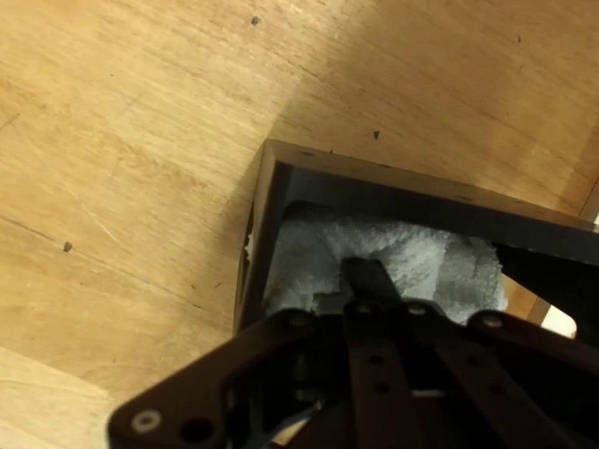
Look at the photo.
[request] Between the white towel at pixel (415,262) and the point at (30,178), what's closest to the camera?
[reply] white towel at pixel (415,262)
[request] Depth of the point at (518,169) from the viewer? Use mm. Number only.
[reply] 283
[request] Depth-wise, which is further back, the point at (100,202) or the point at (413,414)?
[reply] point at (100,202)
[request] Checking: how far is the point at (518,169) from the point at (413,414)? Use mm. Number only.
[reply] 241
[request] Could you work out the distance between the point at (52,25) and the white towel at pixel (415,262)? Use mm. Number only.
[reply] 222
